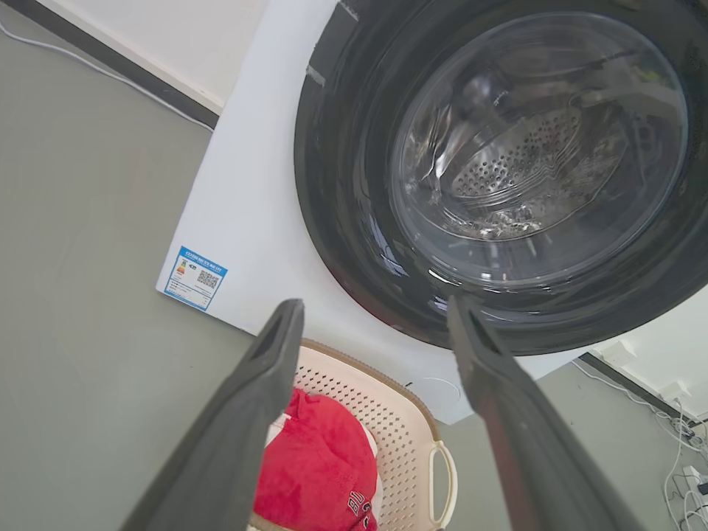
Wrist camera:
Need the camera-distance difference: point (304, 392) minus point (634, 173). 210 mm
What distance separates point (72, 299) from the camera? 607 mm
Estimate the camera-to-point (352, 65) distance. 373 mm
